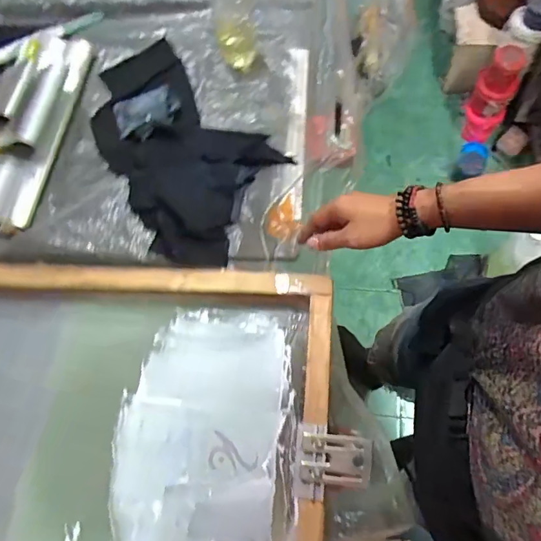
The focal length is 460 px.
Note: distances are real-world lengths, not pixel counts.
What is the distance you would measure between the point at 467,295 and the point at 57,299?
55.4cm

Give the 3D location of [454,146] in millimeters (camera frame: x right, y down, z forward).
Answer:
(696, -465, 1723)

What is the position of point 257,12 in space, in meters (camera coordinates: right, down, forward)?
(-0.021, -0.454, 0.840)

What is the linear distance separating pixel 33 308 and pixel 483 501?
60.7 cm

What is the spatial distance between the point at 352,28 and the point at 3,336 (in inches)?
41.42

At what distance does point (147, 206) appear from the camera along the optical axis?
71.0cm

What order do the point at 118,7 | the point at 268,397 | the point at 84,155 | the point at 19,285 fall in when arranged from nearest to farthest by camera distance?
the point at 268,397 < the point at 19,285 < the point at 84,155 < the point at 118,7

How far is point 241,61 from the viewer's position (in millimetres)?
815

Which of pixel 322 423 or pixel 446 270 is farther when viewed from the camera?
pixel 446 270

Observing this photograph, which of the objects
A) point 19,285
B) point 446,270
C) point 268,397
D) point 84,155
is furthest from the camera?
point 446,270

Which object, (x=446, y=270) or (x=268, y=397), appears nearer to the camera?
(x=268, y=397)

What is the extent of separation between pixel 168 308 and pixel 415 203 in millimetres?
358

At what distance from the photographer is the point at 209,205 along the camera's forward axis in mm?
712

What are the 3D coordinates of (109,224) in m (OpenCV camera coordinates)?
(-0.242, -0.067, 0.714)

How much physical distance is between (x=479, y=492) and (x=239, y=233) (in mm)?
479

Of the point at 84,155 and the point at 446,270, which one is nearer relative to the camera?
the point at 84,155

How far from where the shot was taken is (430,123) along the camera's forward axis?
176.3 centimetres

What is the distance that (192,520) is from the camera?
0.541 metres

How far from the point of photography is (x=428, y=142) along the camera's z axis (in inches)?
67.90

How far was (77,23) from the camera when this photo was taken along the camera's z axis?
0.921 metres

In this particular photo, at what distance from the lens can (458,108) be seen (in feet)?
5.890

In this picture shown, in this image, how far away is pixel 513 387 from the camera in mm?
307

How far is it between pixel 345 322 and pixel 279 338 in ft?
3.069
